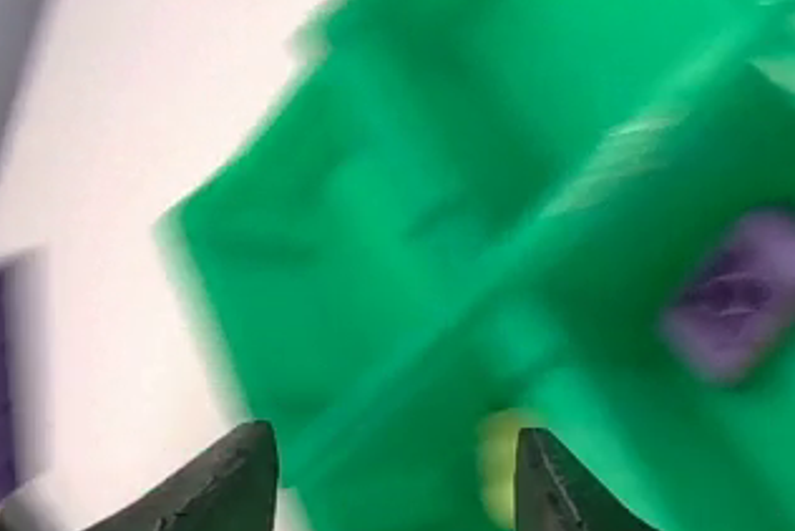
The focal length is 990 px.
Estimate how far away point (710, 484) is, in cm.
31.9
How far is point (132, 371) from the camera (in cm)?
58.2
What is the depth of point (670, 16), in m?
0.361
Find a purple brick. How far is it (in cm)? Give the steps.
Location: (756, 283)
Edges: (706, 259), (788, 326)
Size in pixels = √((788 − 706)² + (326 − 259)²) = 106 px
Physical size ≈ 3.4 cm
Depth = focal length × physical size ÷ size in pixels = 990 × 3.4 ÷ 106 = 31.8 cm
